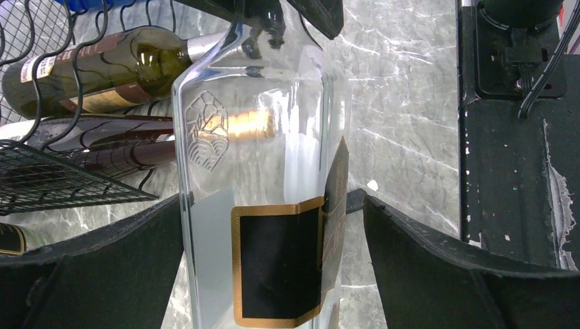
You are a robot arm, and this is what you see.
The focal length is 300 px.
Tell the distance of the fingers tips to the black-and-gold label near (15, 242). (Unit: centimetres)
28.6
